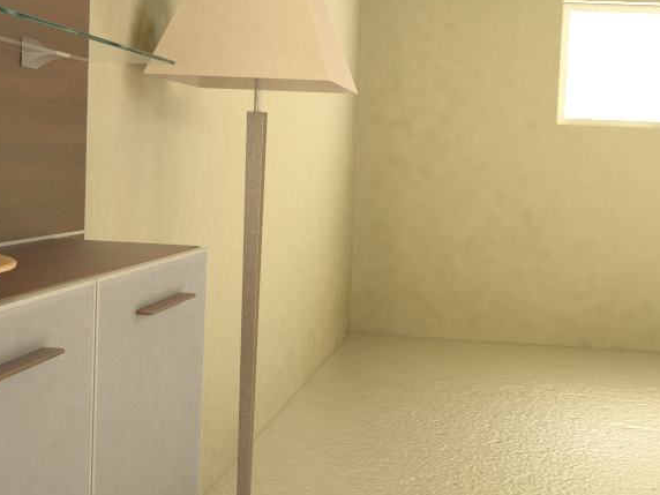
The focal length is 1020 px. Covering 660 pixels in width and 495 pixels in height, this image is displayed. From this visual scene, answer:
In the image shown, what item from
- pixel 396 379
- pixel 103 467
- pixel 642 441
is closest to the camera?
pixel 103 467

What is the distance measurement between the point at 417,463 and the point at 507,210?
10.3 ft

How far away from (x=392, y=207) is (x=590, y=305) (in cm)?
153

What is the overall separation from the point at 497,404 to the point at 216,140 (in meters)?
2.39

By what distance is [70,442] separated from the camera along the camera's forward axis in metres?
1.59

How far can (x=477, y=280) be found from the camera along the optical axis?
7.08 metres

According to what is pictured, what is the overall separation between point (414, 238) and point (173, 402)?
515 cm

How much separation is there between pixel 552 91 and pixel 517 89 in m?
0.24

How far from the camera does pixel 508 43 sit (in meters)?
6.91

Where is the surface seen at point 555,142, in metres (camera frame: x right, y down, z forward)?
(1.55, -0.72, 6.91)

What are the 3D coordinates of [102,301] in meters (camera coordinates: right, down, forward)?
(-0.36, 0.09, 1.67)

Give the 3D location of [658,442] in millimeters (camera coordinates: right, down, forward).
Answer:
(1510, 899, 4631)

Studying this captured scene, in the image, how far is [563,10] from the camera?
22.7ft

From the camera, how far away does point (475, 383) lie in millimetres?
5765

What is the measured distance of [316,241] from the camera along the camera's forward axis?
5753 millimetres

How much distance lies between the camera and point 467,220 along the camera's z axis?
7058mm

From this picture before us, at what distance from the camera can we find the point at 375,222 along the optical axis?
717 centimetres

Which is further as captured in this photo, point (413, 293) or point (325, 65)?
point (413, 293)

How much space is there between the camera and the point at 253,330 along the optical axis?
2.96 m

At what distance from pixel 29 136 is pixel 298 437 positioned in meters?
2.67

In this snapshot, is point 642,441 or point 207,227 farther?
point 642,441

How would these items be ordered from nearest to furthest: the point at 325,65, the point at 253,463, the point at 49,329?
the point at 49,329, the point at 325,65, the point at 253,463

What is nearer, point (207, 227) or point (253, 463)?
point (207, 227)
